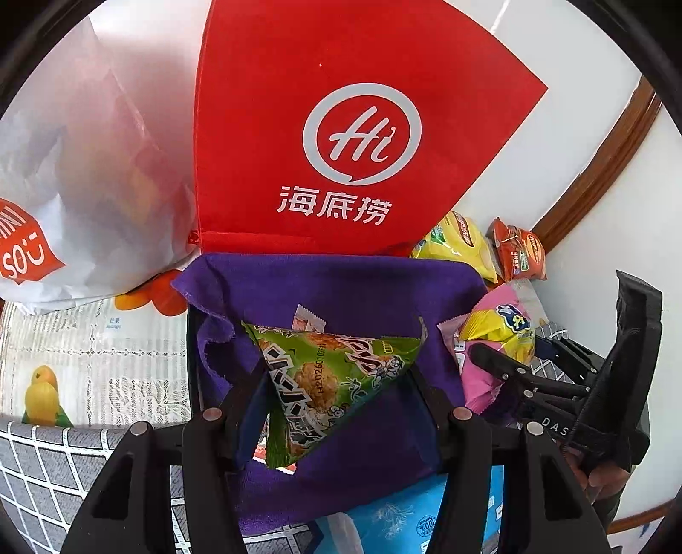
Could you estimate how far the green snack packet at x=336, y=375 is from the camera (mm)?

About 98 millimetres from the camera.

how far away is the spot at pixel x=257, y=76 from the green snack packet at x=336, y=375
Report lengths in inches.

6.2 inches

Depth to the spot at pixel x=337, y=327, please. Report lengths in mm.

I'd estimate 244 millimetres.

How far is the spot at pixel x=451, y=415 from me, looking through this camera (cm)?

7.1 centimetres.

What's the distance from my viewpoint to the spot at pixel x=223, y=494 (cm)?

The depth is 4.4 centimetres.

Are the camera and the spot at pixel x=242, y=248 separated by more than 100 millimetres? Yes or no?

yes

